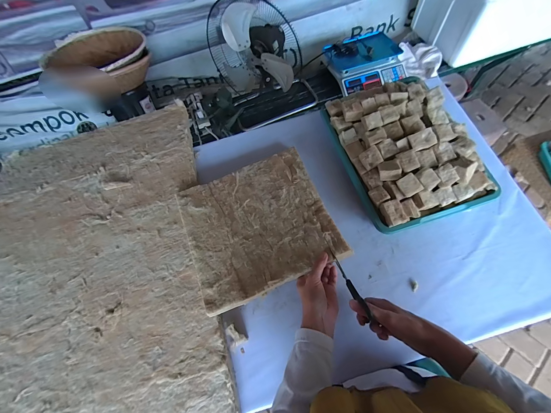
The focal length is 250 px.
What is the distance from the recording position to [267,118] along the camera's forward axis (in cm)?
125.4

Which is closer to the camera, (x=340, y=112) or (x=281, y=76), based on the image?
(x=340, y=112)

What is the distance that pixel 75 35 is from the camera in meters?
1.140

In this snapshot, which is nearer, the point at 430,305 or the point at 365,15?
the point at 430,305

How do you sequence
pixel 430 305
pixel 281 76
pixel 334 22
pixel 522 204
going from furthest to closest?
pixel 334 22, pixel 281 76, pixel 522 204, pixel 430 305

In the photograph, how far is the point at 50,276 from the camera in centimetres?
54.2

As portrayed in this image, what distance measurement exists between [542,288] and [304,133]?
0.583 metres

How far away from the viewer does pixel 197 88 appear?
1.404m

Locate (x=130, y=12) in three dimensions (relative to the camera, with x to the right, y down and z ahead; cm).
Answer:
(-68.1, -91.0, 115.7)

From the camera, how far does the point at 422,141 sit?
485 millimetres

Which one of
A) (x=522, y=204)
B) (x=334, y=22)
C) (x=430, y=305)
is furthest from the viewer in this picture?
(x=334, y=22)

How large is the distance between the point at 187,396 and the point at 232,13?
1.133m

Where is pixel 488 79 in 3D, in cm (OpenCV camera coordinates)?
(146.0, -86.9, 169.0)

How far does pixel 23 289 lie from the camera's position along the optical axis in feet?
1.766

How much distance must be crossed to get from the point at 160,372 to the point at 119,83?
114.8 centimetres

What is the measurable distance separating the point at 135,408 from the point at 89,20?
154.0 centimetres

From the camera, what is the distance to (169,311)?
19.01 inches

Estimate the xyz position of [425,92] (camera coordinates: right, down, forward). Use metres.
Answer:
(0.327, -0.249, 0.538)

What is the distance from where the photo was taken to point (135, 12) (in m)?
1.160

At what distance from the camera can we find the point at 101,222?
0.575 meters

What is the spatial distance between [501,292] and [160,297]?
0.669m

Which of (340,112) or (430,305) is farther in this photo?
(340,112)

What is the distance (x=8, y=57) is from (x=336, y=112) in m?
1.631
